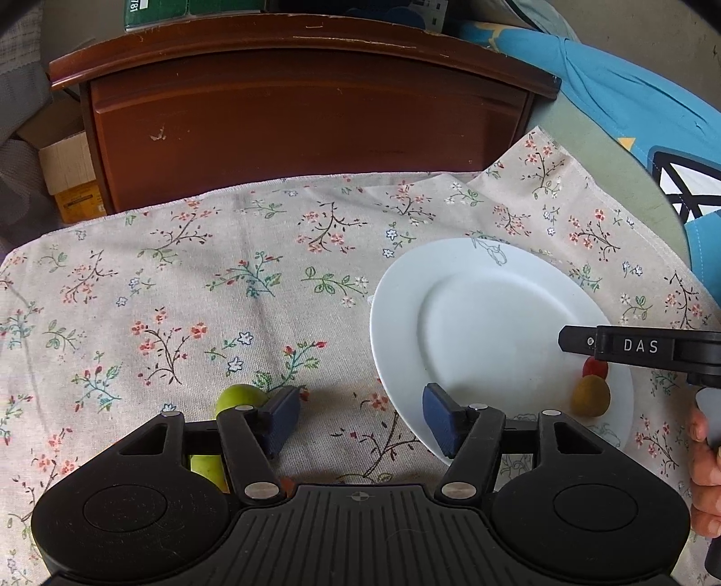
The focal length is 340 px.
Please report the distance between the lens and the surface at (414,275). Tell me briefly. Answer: About 9.0 in from the camera.
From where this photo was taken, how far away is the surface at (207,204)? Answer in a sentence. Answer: The camera is 10.1 in from the surface at (207,204).
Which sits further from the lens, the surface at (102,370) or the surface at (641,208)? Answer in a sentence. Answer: The surface at (641,208) is further away.
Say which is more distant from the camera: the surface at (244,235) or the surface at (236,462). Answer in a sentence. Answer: That's the surface at (244,235).
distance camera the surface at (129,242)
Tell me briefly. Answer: Approximately 8.8 in.
